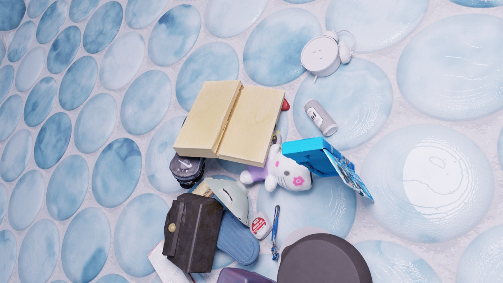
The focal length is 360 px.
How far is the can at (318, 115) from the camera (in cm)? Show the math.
Edges: (307, 101), (333, 134)
Real size parallel to the image plane ≈ 11.1 cm
Size in the image = √((333 − 307)² + (134 − 101)²) = 42 px
Depth = focal length × real size / size in the image = 360 × 11.1 / 42 = 95.1 cm
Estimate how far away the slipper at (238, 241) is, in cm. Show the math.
Edges: (220, 225), (257, 258)
Real size parallel to the image plane ≈ 13.4 cm
Size in the image = √((257 − 220)² + (258 − 225)²) = 50 px
Depth = focal length × real size / size in the image = 360 × 13.4 / 50 = 96.5 cm
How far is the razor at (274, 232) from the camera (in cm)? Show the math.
Edges: (276, 205), (274, 260)
Real size parallel to the image plane ≈ 14.3 cm
Size in the image = √((276 − 274)² + (260 − 205)²) = 55 px
Depth = focal length × real size / size in the image = 360 × 14.3 / 55 = 93.6 cm
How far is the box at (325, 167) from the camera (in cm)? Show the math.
Edges: (282, 143), (373, 199)
Real size parallel to the image plane ≈ 23.5 cm
Size in the image = √((373 − 282)² + (199 − 143)²) = 107 px
Depth = focal length × real size / size in the image = 360 × 23.5 / 107 = 79.1 cm
